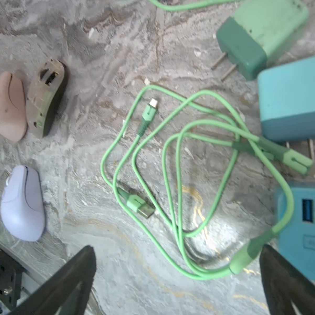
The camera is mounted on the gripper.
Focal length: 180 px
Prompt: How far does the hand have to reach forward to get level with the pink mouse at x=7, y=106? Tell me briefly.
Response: 219 mm from the fingertips.

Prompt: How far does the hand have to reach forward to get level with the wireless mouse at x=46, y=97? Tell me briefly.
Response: 188 mm from the fingertips.

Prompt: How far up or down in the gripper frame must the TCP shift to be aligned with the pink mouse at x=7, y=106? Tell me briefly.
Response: 28 mm up.

